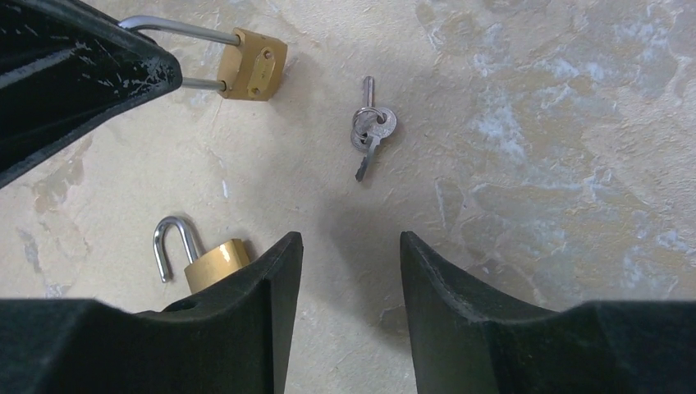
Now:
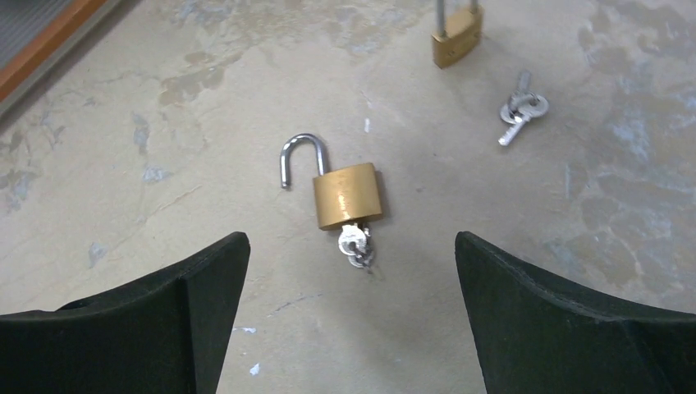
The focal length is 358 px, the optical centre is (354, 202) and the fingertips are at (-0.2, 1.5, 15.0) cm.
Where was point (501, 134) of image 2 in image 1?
[357, 165]
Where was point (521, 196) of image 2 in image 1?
[395, 236]
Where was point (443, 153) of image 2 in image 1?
[305, 204]
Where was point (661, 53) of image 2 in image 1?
[514, 9]
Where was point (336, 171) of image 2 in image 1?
[205, 254]
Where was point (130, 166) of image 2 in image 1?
[32, 287]
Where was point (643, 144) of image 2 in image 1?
[515, 137]
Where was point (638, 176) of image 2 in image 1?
[518, 181]
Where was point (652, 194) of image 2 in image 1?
[537, 199]
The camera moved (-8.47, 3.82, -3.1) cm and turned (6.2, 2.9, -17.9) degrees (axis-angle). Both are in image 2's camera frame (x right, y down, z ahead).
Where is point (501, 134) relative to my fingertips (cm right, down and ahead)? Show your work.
Same point in image 1: (357, 165)
Lens distortion: small
Without the rotation = (357, 165) rotated by (-6.2, -2.9, 17.9) degrees = (344, 203)
Parallax in x = 344 − 501 = -157 px
Pixels from centre = 344 − 354 = -10 px
Depth = (focal length × move right − pixels from centre × move ahead) / parallax = (358 × (-8.47) − (-10) × (-3.1)) / (-157) = (-3032.26 − 31) / (-157) = -3063.26 / (-157) = 19.5 cm
Right of the camera = (x − centre x) × depth / focal length = (501 − 354) × 19.5 / 358 = 8.0 cm
Down from the camera = (y − centre y) × depth / focal length = (134 − 202) × 19.5 / 358 = -3.7 cm
Offset = (right, down, depth) − fingertips = (8.0, -3.7, 19.5) − (-0.2, 1.5, 15.0) = (8.2, -5.2, 4.5) cm
If I closed now, would that point be between the fingertips? no
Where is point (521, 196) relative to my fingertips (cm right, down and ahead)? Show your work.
Same point in image 1: (395, 236)
Lens distortion: small
Without the rotation = (395, 236) rotated by (-6.2, -2.9, 17.9) degrees = (359, 283)
Parallax in x = 359 − 521 = -162 px
Pixels from centre = 359 − 354 = 5 px
Depth = (focal length × move right − pixels from centre × move ahead) / parallax = (358 × (-8.47) − 5 × (-3.1)) / (-162) = (-3032.26 − (-15.5)) / (-162) = -3016.76 / (-162) = 18.6 cm
Right of the camera = (x − centre x) × depth / focal length = (521 − 354) × 18.6 / 358 = 8.7 cm
Down from the camera = (y − centre y) × depth / focal length = (196 − 202) × 18.6 / 358 = -0.3 cm
Offset = (right, down, depth) − fingertips = (8.7, -0.3, 18.6) − (-0.2, 1.5, 15.0) = (8.9, -1.8, 3.6) cm
If I closed now, would that point be between the fingertips? no
